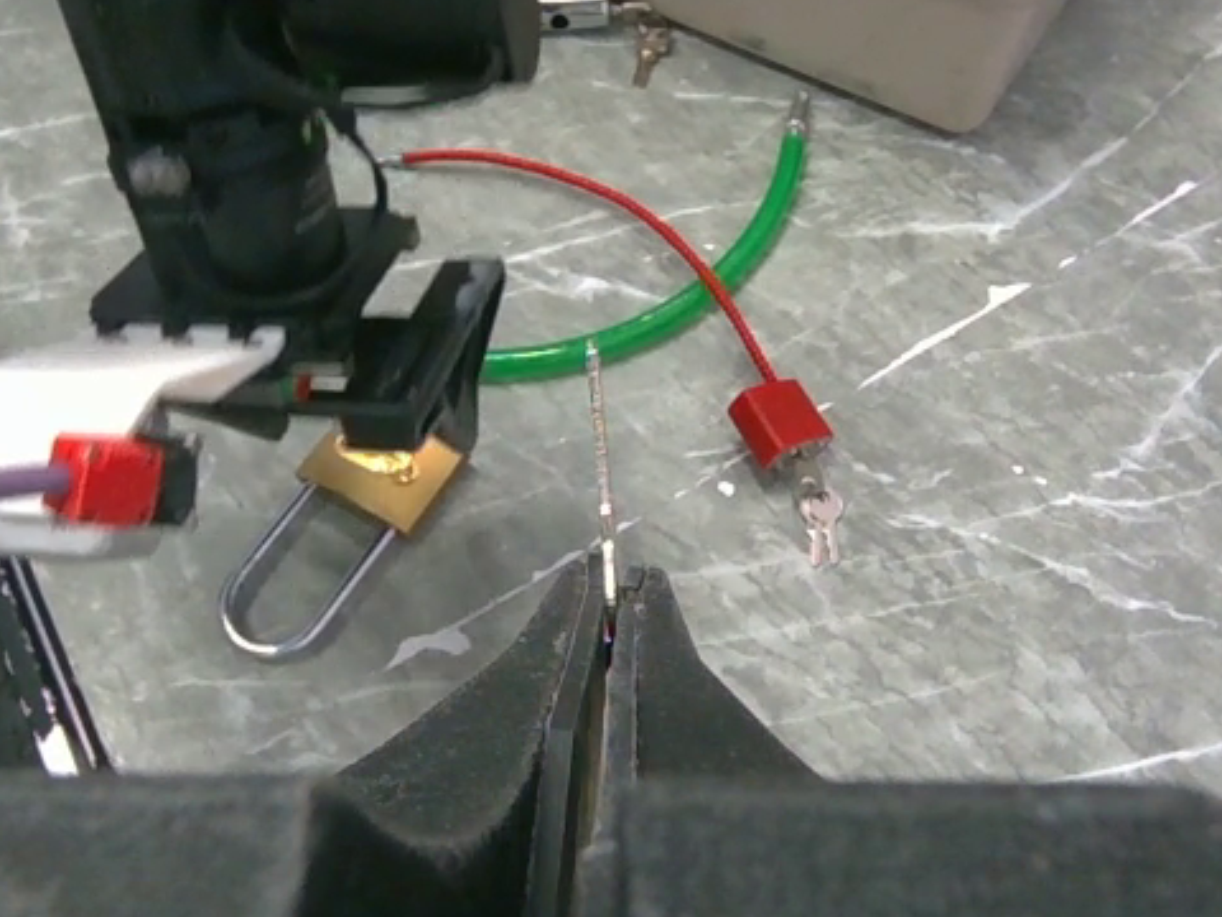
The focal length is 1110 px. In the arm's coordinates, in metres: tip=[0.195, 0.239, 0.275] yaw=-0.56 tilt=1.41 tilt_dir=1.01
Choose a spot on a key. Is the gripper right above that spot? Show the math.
Key: at (599, 454)
Spot straight below the gripper: (664, 906)
Offset right in the picture ≈ -0.027 m
Offset up in the picture ≈ 0.175 m
Picture right, in the arm's axes = (cos(yaw), sin(yaw)) = (cos(-0.56), sin(-0.56)) = (0.847, -0.531)
Picture up, in the arm's axes = (-sin(yaw), cos(yaw)) = (0.531, 0.847)
Move = offset right * picture right + offset up * picture up = -0.027 * (0.847, -0.531) + 0.175 * (0.531, 0.847) = (0.070, 0.163) m
New position = tip + move = (0.195, 0.239) + (0.070, 0.163) = (0.265, 0.402) m
Length of the move = sqrt(0.070^2 + 0.163^2) = 0.177 m
Lined up (within 0.02 m)? 0.177 >= 0.02, so no
